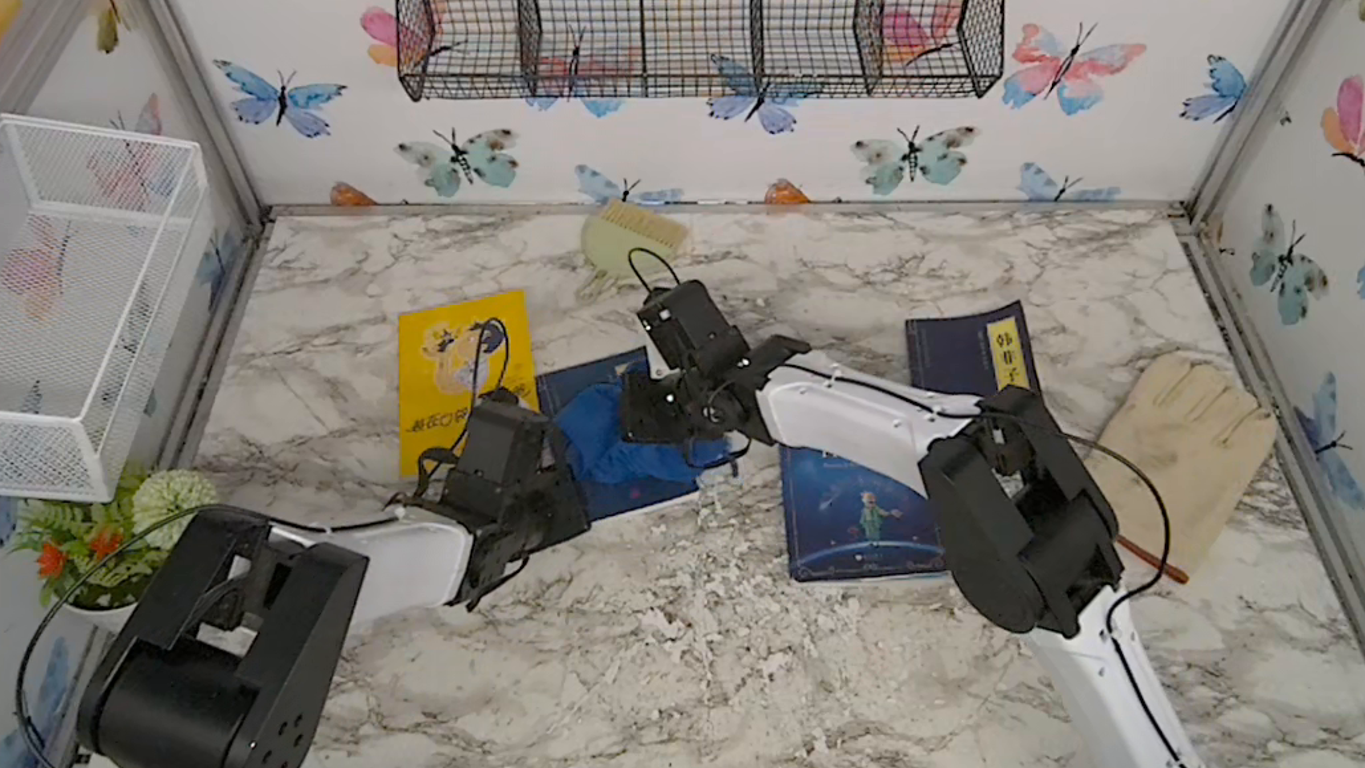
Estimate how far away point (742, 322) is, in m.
1.13
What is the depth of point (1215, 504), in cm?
97.9
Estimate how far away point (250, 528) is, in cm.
51.5
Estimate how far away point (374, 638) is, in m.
0.90
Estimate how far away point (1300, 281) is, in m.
1.09
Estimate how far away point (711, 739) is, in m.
0.84
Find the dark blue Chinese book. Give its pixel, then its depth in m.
(552, 391), 1.050 m
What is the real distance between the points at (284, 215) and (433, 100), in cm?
40.2
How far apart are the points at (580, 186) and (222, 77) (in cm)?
42.3
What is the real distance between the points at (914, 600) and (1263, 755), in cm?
30.3
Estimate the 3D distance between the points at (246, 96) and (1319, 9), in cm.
115.3
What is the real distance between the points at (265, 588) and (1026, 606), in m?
0.43
